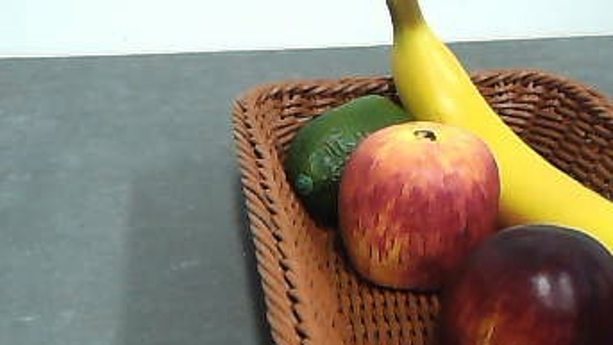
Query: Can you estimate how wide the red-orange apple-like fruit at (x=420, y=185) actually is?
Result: 6.5 centimetres
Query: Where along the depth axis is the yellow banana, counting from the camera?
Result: 41.1 centimetres
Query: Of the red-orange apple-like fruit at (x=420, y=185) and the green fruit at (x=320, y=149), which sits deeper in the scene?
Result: the green fruit
